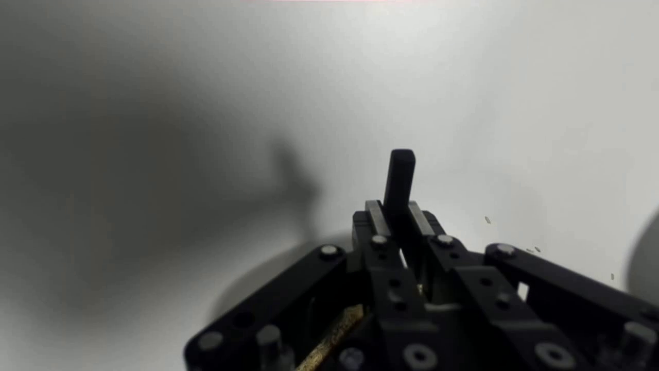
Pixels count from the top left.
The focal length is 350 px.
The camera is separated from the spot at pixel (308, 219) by 24.3 cm.
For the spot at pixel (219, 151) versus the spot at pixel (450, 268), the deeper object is the spot at pixel (219, 151).
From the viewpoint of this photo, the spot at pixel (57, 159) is 20.1 cm away.
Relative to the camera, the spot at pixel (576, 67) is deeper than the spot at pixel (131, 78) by 4.2 cm.
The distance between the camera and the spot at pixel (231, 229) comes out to 23.6 cm.
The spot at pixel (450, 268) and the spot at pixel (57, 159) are 21.6 cm apart.
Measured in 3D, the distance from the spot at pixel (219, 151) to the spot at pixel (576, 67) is 24.0 cm.
